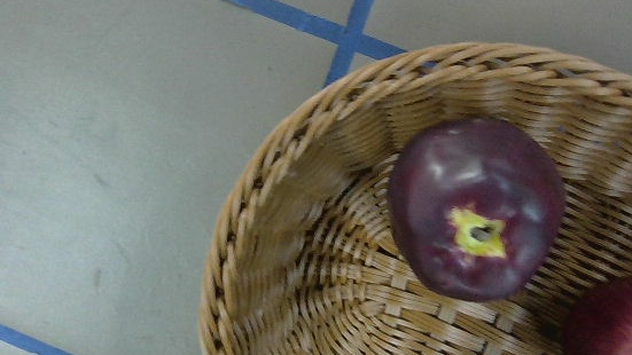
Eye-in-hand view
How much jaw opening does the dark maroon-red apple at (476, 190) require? 7.1 centimeters
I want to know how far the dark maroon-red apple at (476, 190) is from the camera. 20.7 centimeters
